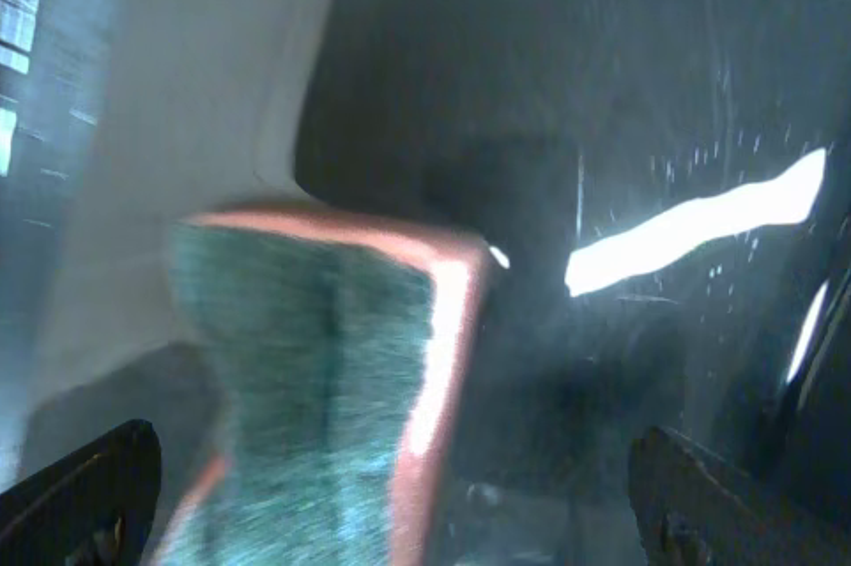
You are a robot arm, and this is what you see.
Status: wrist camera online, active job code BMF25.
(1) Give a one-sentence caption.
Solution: A fuzzy green item with a pinkish-orange border lies on a dark, shiny surface between two black gripper fingers.
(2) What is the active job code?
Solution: The active job code is BMF25.
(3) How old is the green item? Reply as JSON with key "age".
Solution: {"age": "can't tell from the photo"}
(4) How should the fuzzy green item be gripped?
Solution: Gently, by an edge
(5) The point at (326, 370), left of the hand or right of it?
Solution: left
